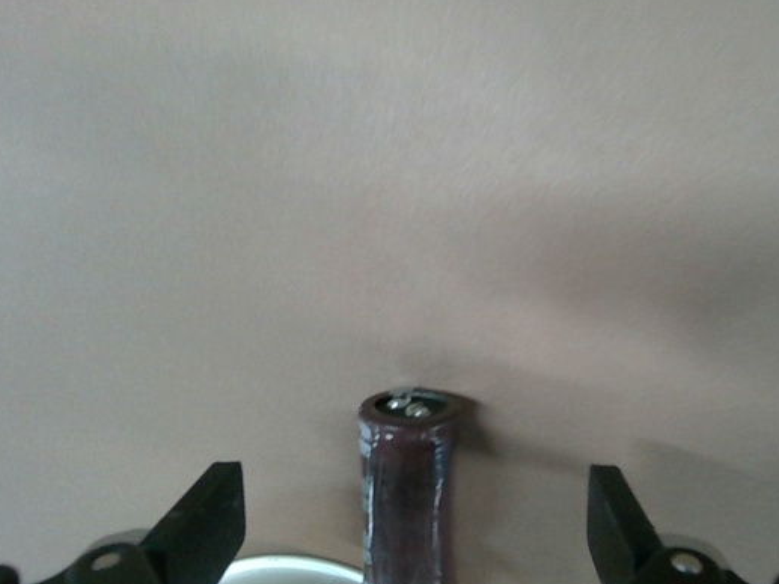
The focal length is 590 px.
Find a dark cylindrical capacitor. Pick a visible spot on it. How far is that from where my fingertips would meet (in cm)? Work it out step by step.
Where the fingertips would meet: at (415, 496), depth ≈ 16.4 cm
Dark cylindrical capacitor: at (409, 426), depth ≈ 16.0 cm
Ahead = object depth − fingertip depth = 16.0 − 16.4 = -0.4 cm
Right of the fingertips ≈ -0.2 cm
Down from the fingertips ≈ -2.1 cm
Distance = √(ahead² + right² + down²) = √((-0.4)² + (-0.2)² + (-2.1)²) = 2.1 cm
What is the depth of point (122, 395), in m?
0.216
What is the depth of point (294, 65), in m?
0.178
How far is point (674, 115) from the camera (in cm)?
15.2
